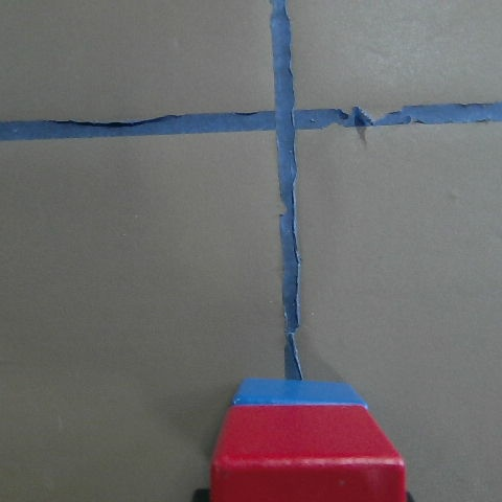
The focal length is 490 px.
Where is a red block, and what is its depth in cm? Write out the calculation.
Position in the image: (280, 454)
Edges: (214, 453), (400, 453)
Span in pixels = 400 - 214 = 186 px
Actual span ~ 5.3 cm
Depth = focal length * actual span / span in pixels = 490 * 5.3 / 186 = 14.0 cm
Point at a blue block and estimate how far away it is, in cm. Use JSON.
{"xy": [257, 391], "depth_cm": 20.3}
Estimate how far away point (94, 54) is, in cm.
24.9
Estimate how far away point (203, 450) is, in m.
0.227
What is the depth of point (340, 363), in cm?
23.1
